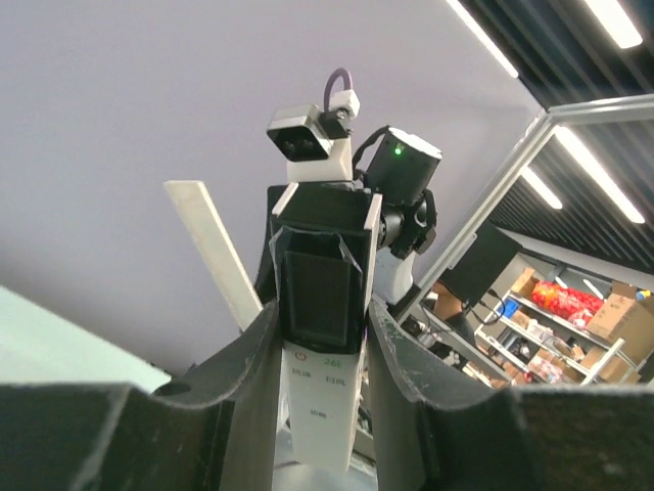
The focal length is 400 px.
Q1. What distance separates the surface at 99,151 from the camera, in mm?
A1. 701

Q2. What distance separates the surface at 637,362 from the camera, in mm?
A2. 3706

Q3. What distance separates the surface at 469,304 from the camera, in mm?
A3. 1039

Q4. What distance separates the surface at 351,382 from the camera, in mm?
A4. 153

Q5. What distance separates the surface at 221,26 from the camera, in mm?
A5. 696

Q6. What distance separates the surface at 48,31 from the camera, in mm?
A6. 641

